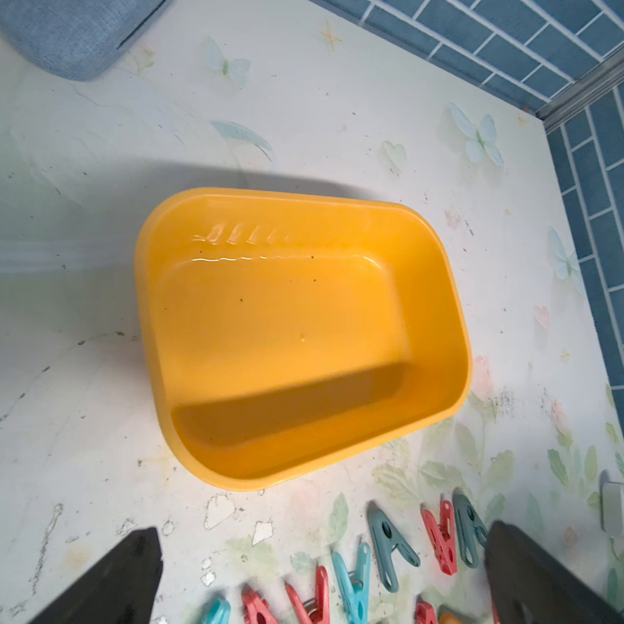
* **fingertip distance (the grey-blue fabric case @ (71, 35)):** 299 mm
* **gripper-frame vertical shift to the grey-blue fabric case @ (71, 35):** 144 mm up
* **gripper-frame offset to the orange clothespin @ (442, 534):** 111 mm right, 214 mm down and 147 mm forward
